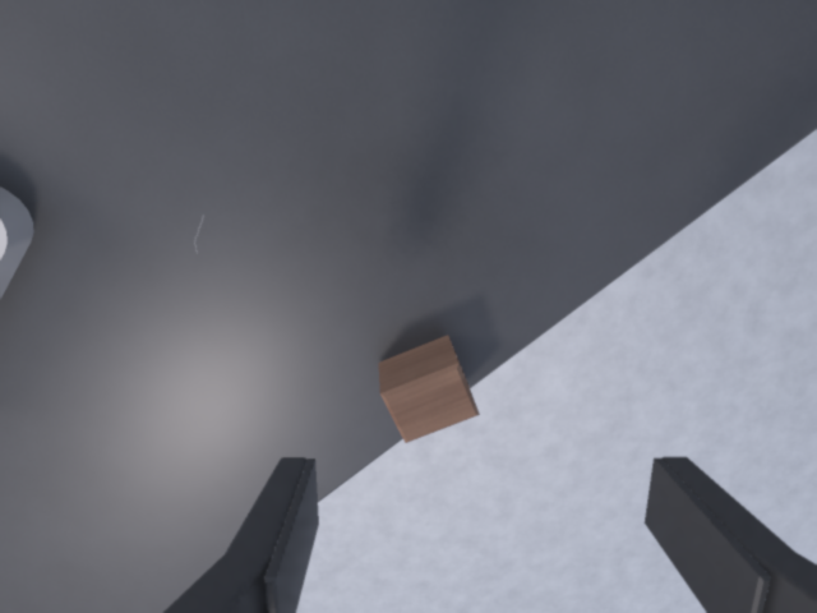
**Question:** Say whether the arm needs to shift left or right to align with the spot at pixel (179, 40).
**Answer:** left

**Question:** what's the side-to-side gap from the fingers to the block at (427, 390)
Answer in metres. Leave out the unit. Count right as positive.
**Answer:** -0.010

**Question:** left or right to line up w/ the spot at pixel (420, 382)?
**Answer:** left

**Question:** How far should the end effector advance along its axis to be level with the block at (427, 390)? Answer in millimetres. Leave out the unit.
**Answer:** 41

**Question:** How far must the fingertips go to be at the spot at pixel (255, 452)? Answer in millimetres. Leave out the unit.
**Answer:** 98

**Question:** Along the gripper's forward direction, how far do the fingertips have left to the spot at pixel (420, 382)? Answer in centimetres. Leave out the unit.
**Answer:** 4.1

